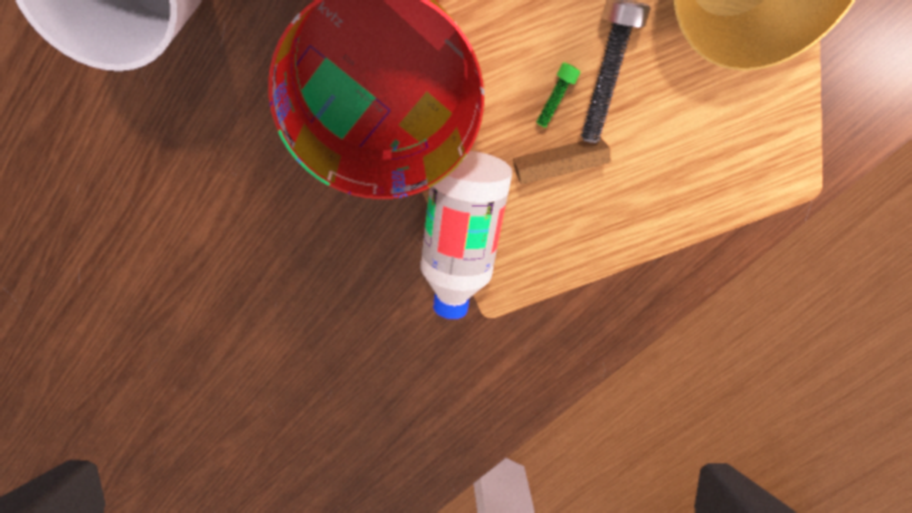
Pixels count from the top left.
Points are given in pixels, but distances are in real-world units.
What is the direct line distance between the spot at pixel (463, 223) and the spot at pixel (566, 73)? 5.1 inches
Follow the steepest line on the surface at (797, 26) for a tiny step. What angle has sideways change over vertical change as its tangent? 32°
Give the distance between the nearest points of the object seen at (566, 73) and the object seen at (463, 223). 1.5 inches
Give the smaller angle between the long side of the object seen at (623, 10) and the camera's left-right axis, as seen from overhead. 82°
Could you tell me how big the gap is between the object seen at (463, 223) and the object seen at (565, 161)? 0.3 inches
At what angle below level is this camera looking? 57°
